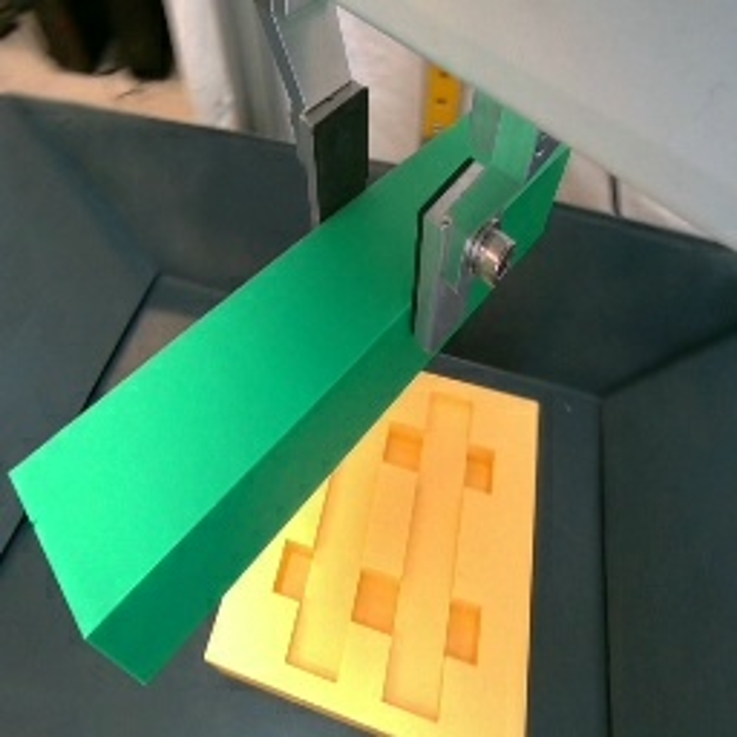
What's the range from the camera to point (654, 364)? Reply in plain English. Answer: Looking through the camera, point (654, 364) is about 43.3 cm away.
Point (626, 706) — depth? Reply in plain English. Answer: In camera coordinates, point (626, 706) has a depth of 34.2 cm.
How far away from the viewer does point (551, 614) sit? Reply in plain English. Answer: Point (551, 614) has a depth from the camera of 38.7 cm.
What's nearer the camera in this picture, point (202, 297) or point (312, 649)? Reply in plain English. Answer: Point (202, 297) and point (312, 649) differ in depth, and the closer of them is point (312, 649).
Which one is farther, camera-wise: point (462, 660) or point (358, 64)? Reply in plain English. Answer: Of point (462, 660) and point (358, 64), the more distant from the viewpoint is point (358, 64).
